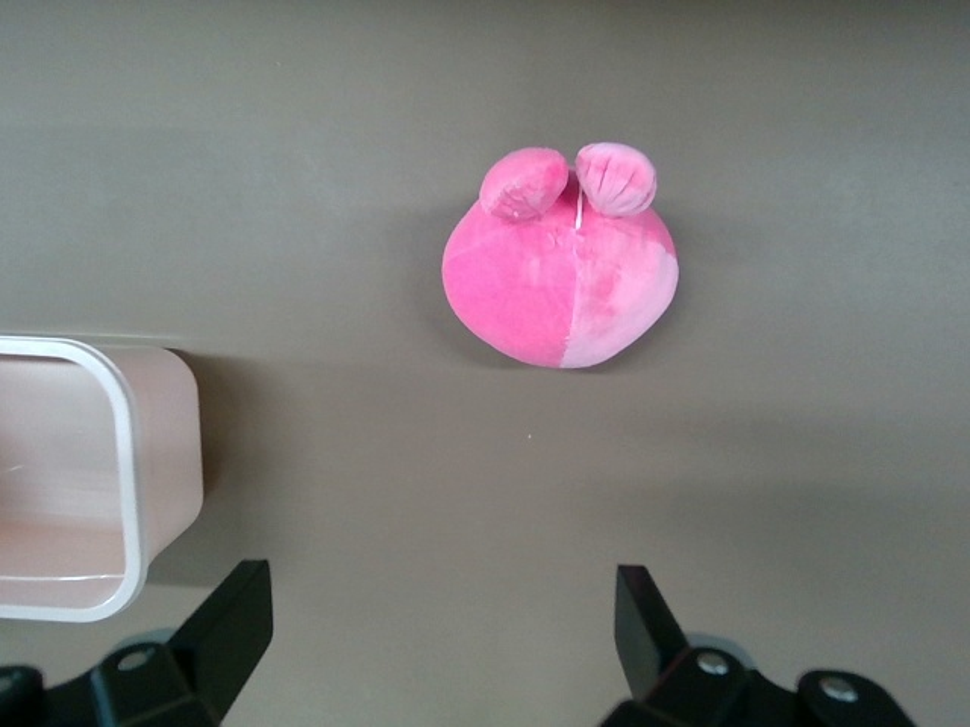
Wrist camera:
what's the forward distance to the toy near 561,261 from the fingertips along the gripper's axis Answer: Still 253 millimetres.
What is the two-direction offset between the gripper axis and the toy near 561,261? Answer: The gripper should go 63 millimetres right and 103 millimetres up.
